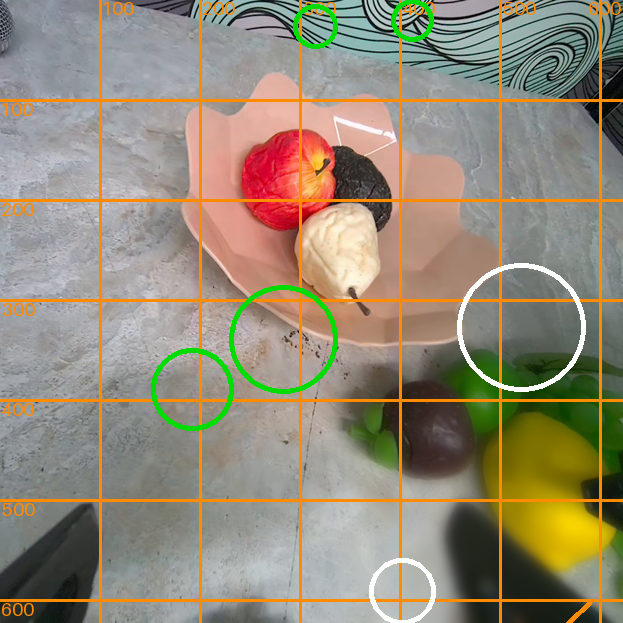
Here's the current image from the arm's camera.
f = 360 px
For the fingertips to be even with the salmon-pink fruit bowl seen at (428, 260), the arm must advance 24 centimetres.
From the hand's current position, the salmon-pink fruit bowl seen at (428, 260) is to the right.
